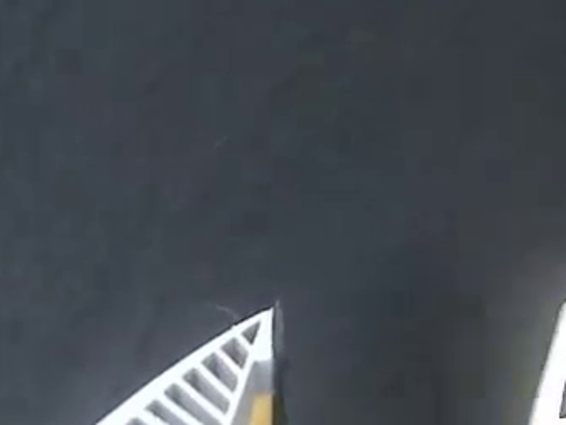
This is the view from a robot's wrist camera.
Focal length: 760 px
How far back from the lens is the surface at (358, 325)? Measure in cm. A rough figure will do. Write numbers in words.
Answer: eighteen centimetres
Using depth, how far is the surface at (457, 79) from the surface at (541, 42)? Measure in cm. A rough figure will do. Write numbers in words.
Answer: three centimetres
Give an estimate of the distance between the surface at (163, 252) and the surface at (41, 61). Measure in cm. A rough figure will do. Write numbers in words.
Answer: six centimetres
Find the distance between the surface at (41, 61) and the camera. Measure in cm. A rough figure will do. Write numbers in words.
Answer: twenty centimetres
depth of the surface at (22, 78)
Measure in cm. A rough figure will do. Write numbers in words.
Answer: twenty centimetres
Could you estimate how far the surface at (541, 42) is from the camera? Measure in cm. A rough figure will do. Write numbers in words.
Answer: twenty centimetres
